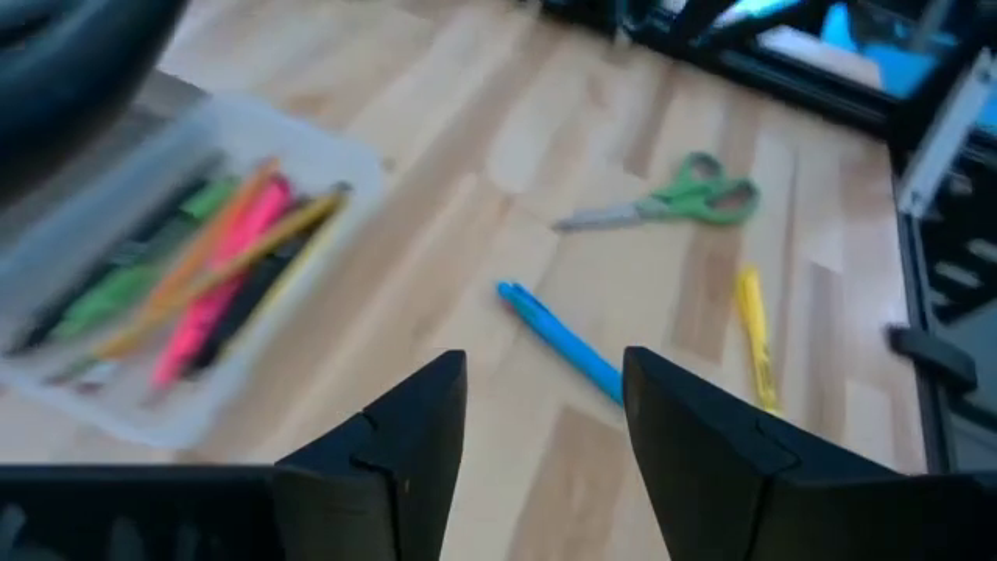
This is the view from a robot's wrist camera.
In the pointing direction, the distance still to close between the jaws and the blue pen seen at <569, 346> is 18.7 cm.
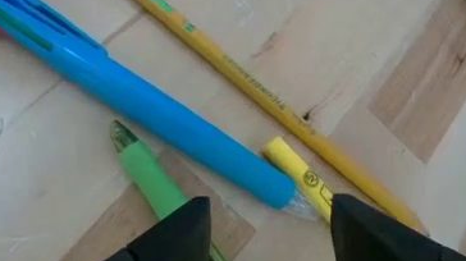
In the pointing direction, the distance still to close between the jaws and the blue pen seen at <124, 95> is 4.3 cm.
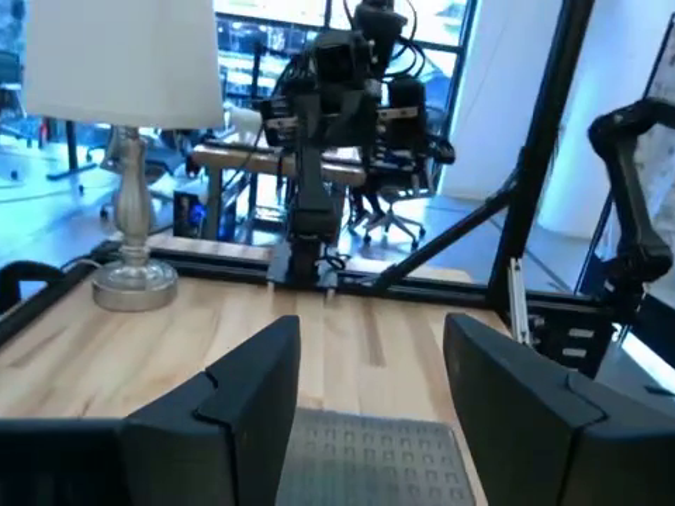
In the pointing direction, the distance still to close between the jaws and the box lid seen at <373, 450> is 21.8 cm.
